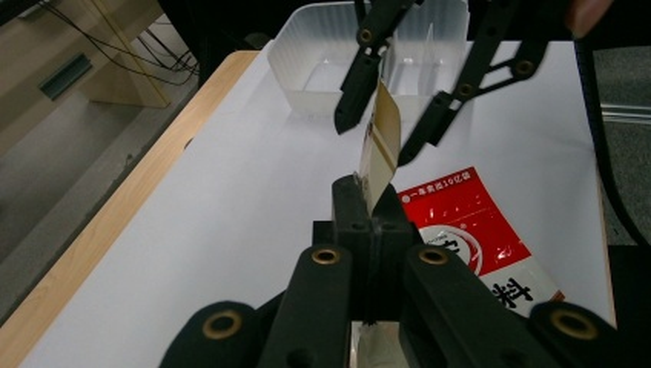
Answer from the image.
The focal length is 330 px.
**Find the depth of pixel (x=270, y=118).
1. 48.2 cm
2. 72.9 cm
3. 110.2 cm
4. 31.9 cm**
1. 48.2 cm

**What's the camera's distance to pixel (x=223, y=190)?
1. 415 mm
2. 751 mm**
1. 415 mm

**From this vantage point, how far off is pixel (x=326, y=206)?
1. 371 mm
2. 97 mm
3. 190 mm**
1. 371 mm

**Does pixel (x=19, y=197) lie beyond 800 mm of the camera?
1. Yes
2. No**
1. Yes

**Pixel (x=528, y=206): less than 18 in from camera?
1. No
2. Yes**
2. Yes

